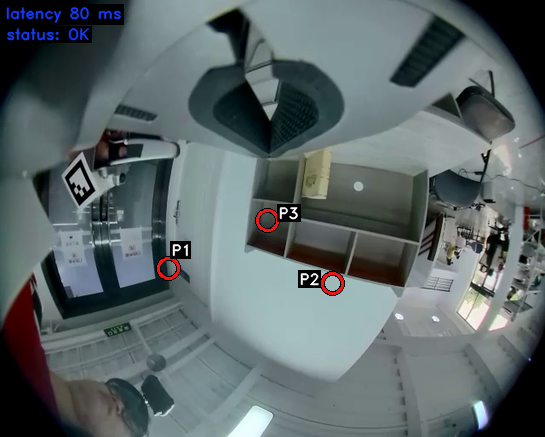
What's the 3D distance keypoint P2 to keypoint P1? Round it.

~224 centimetres

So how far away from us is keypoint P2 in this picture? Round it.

~64 centimetres

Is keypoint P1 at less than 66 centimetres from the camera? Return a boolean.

false

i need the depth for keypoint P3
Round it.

~81 centimetres

